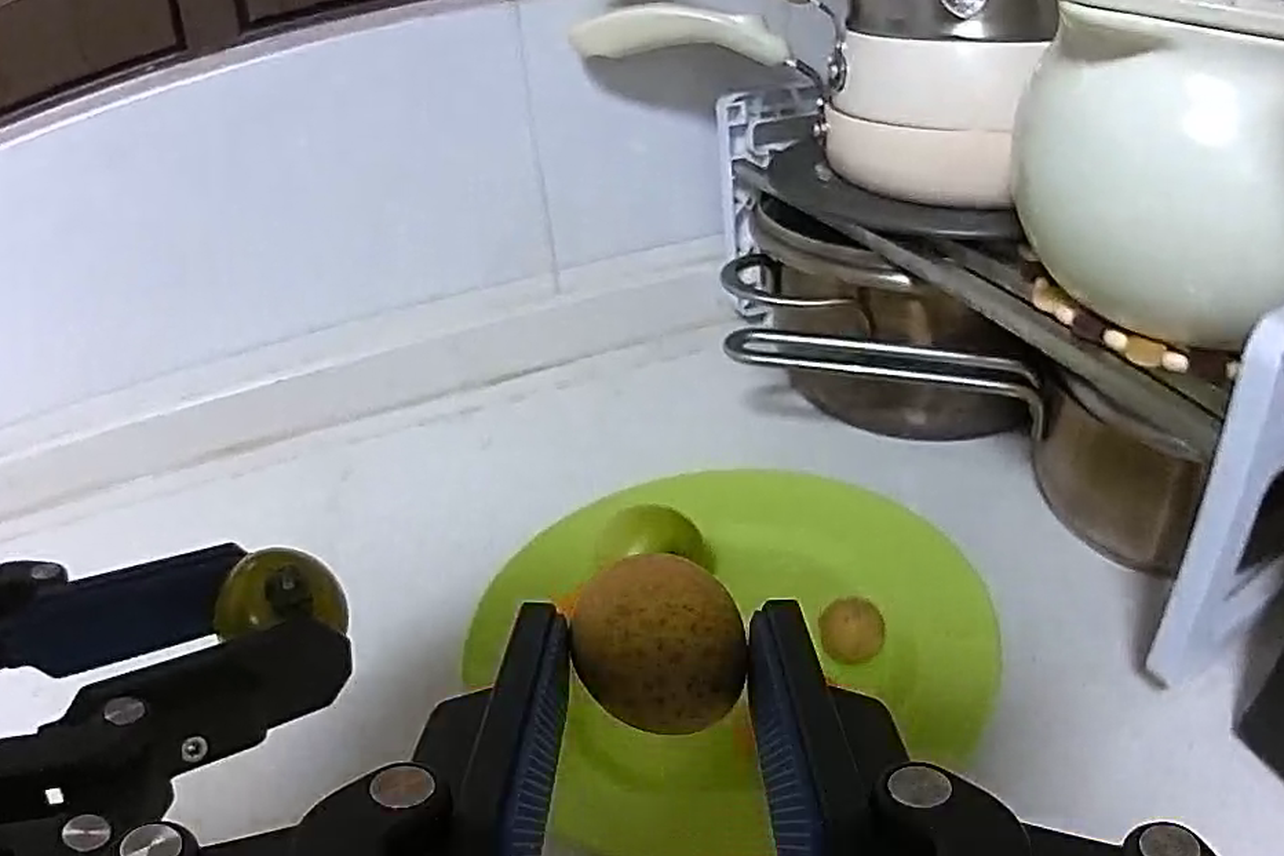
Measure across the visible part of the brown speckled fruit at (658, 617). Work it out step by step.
Actual size ≈ 2.6 cm
Edge pixels: (658, 554), (658, 732)
Size in pixels = 732 - 554 = 178 px
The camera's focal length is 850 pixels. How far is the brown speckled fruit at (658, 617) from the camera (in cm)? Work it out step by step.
Distance from the camera = focal length * actual size / size in pixels = 850 * 2.6 / 178 = 12.4 cm
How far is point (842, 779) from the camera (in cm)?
8.1
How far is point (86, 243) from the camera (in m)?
0.448
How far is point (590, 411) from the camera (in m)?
0.534
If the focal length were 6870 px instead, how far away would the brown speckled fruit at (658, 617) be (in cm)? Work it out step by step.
Distance from the camera = focal length * actual size / size in pixels = 6870 * 2.6 / 178 = 100.3 cm
